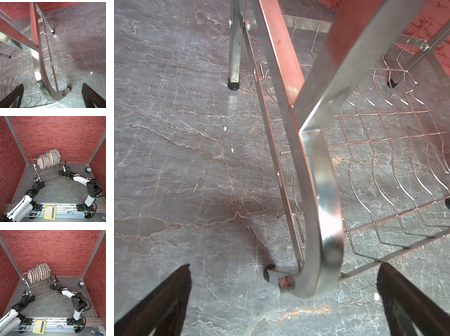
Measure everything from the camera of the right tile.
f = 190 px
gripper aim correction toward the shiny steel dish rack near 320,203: right by 1 cm, then up by 4 cm
